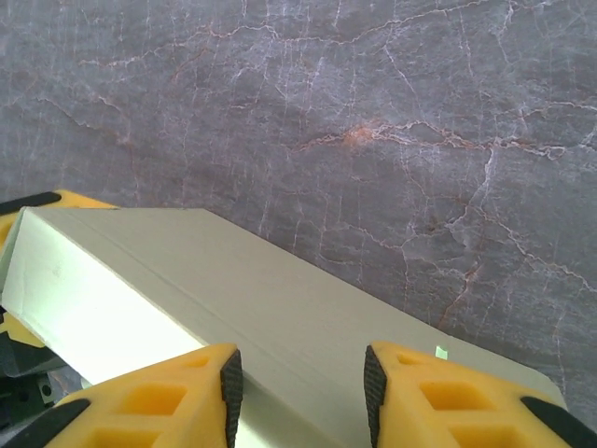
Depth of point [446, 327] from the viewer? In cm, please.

17 centimeters

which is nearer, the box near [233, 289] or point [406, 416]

Point [406, 416]

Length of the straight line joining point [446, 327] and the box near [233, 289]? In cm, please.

10 centimeters

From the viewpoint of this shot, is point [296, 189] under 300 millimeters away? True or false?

True

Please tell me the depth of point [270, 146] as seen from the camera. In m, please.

0.20 meters

